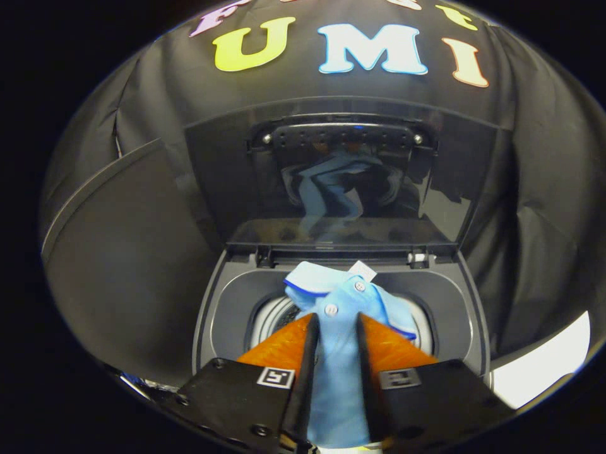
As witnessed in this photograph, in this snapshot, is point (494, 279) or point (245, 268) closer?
point (245, 268)

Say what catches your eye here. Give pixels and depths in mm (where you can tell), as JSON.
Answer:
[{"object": "light blue polo shirt", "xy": [338, 354]}, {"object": "dark curved panel", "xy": [123, 252]}, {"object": "top-loading washing machine", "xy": [224, 296], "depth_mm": 278}]

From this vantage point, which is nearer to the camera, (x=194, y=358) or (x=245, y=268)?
(x=194, y=358)

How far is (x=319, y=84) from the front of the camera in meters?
0.52

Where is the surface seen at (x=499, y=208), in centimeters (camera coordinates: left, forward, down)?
(-85.9, 60.9, -11.3)

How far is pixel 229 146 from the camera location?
201mm

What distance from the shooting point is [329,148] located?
190 mm

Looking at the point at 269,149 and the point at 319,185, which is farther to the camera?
the point at 319,185

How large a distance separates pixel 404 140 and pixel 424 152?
0.088 ft

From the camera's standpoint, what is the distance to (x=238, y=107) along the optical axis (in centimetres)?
59.7

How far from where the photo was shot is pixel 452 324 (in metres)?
0.20

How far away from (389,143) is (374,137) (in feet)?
0.06

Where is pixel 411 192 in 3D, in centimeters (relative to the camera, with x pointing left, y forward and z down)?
(-12.1, 20.8, -4.7)

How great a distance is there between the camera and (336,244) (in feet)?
0.93

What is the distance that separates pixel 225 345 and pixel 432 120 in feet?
1.29

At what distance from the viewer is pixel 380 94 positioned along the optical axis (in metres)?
0.49

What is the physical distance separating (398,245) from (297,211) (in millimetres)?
149

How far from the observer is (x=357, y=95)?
51.7cm
